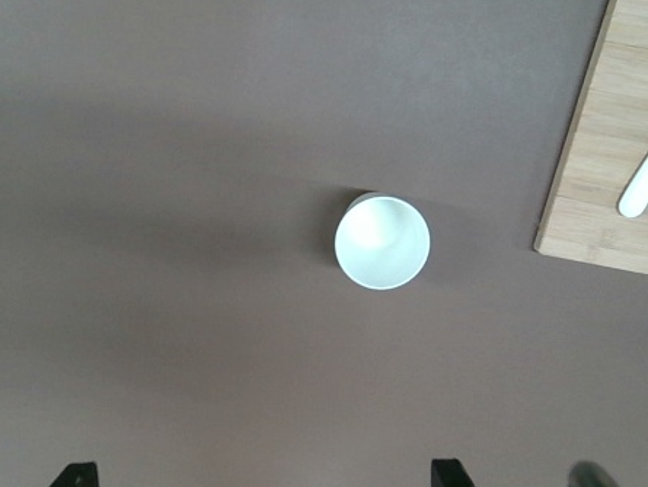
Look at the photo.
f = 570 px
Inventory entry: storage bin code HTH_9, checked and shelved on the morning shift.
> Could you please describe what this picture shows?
A white cup stands on a plain grey-brown surface, with part of a light wooden board holding a white object at the right and dark gripper parts along the bottom edge.
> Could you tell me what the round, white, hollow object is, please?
A white cup
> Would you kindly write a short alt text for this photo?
A white cup and the corner of a wooden board on a grey-brown surface, seen from above.
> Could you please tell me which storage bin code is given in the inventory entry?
The storage bin code is HTH_9.
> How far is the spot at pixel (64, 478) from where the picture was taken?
133 mm.
